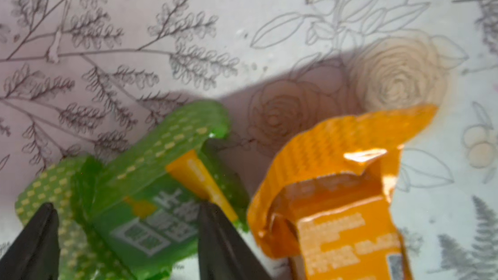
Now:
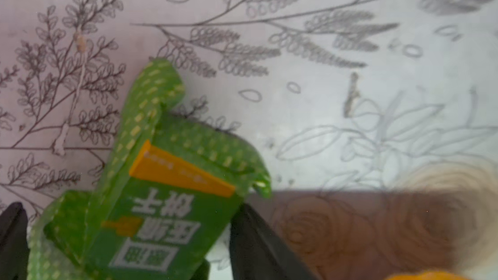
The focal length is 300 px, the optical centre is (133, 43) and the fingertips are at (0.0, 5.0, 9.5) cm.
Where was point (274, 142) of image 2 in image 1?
[248, 32]
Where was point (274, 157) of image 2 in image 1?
[249, 47]
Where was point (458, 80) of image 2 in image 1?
out of view
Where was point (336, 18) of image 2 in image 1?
out of view
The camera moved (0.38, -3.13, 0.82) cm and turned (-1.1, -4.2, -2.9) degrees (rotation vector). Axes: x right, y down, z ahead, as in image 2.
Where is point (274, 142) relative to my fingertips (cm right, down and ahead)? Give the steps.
Match in image 1: (248, 32)
Lens distortion: small
With the camera's turn undone = (248, 32) rotated by (1.1, 4.2, 2.9) degrees = (275, 32)
Disparity in y = 32 - 142 = -110 px
Pixels from centre = 32 - 43 = -11 px
Depth = (focal length * move down - pixels from centre * move ahead) / disparity = (300 * (-3.13) - (-11) * 0.82) / (-110) = (-939 - (-9.02)) / (-110) = -929.98 / (-110) = 8.5 cm
Right of the camera: about 4.0 cm
Down from the camera: about 2.6 cm
From the fingertips = (right, down, depth) - fingertips = (4.0, 2.6, 8.5) - (0.0, 5.0, 9.5) = (4.0, -2.4, -1.0) cm
Is that point where the fingertips would close? no
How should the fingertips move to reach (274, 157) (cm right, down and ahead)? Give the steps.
Match in image 1: (249, 47)
Lens distortion: small
With the camera's turn undone = (249, 47) rotated by (1.1, 4.2, 2.9) degrees = (275, 48)
Disparity in y = 48 - 157 = -109 px
Pixels from centre = 48 - 43 = 5 px
Depth = (focal length * move down - pixels from centre * move ahead) / disparity = (300 * (-3.13) - 5 * 0.82) / (-109) = (-939 - 4.1) / (-109) = -943.1 / (-109) = 8.7 cm
Right of the camera: about 4.1 cm
Down from the camera: about 3.1 cm
From the fingertips = (right, down, depth) - fingertips = (4.1, 3.1, 8.7) - (0.0, 5.0, 9.5) = (4.1, -1.9, -0.8) cm
Is that point where the fingertips would close? no
